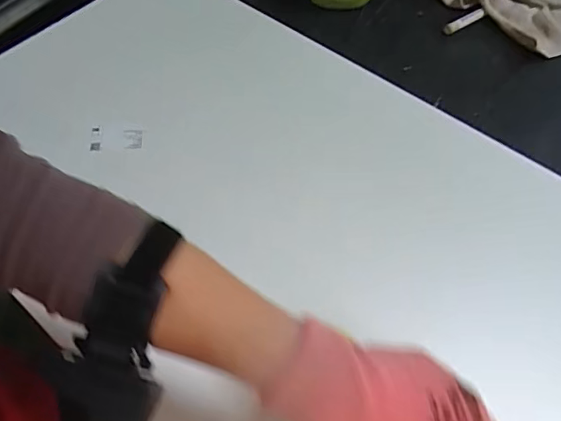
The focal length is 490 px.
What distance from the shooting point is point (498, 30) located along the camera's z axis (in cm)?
70.2

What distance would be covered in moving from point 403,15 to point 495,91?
186mm

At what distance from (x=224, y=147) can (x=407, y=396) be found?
80.9 cm

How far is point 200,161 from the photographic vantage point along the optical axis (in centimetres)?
108.9

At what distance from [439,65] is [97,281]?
1.819ft

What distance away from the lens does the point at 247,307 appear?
25.9cm

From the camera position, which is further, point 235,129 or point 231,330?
point 235,129

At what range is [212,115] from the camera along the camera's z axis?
0.986m

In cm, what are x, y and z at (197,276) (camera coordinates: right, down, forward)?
(-4.5, 3.5, 26.0)

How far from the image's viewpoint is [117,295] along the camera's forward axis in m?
0.248

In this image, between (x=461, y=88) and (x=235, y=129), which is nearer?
(x=461, y=88)

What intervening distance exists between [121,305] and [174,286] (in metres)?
0.030

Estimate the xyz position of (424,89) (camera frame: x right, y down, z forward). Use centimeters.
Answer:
(17.5, -14.9, 61.9)

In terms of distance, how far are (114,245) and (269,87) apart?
597 millimetres

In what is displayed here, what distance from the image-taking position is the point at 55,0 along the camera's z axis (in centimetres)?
140.2

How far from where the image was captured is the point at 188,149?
1082 mm

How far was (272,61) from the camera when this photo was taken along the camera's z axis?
746mm

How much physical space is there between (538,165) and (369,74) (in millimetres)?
213

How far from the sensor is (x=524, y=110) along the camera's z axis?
0.626 meters

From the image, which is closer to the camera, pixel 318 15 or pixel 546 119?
pixel 546 119

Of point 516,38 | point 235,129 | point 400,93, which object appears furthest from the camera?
point 235,129

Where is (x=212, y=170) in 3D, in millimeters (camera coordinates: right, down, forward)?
(-150, -87, 1065)

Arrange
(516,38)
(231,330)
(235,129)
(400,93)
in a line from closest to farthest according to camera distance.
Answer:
1. (231,330)
2. (400,93)
3. (516,38)
4. (235,129)
